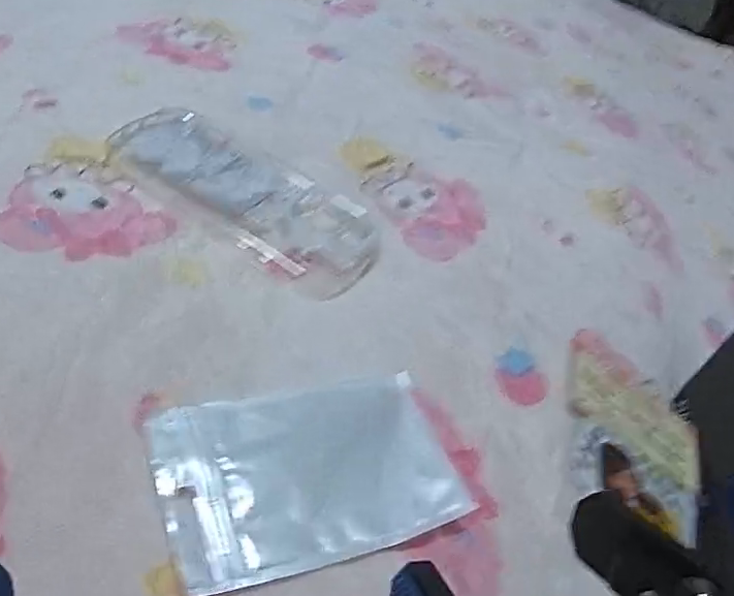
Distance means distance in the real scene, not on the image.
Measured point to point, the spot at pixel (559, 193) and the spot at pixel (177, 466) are 13.7 inches apart.
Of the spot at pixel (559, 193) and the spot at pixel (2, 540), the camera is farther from the spot at pixel (559, 193).
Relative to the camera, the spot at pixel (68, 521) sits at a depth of 7.5 inches.
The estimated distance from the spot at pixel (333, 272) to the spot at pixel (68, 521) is 7.0 inches.
